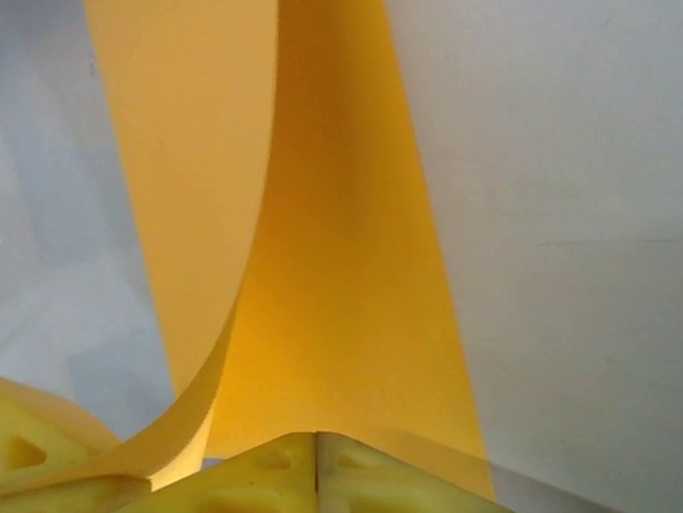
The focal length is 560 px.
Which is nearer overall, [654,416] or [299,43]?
[654,416]

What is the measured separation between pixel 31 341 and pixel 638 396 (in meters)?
0.340

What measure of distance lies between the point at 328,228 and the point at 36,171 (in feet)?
0.603

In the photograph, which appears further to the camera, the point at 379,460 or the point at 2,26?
the point at 2,26

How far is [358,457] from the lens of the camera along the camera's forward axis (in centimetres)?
8.2

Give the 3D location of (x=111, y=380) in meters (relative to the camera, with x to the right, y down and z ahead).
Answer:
(-0.102, 0.055, 0.238)

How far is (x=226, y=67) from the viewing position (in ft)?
0.400

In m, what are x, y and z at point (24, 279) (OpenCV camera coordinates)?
(-0.177, 0.013, 0.298)

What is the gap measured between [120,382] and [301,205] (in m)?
0.155

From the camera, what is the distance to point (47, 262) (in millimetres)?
259

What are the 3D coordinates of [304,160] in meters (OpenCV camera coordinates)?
(-0.008, -0.019, 0.112)

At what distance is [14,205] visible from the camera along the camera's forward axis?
10.86 inches

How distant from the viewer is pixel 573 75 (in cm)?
7.4

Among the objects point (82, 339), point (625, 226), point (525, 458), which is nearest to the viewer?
point (625, 226)

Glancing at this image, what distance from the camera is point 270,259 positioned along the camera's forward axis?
128 mm

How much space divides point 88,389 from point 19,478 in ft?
0.675

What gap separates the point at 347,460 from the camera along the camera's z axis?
8.2 centimetres

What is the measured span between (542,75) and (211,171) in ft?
0.278

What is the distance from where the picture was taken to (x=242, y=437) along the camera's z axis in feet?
0.517

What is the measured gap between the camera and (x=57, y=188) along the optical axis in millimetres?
223

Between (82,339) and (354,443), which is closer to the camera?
(354,443)

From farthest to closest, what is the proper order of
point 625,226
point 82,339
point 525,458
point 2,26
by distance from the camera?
point 82,339 → point 2,26 → point 525,458 → point 625,226

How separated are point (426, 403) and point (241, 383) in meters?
0.062
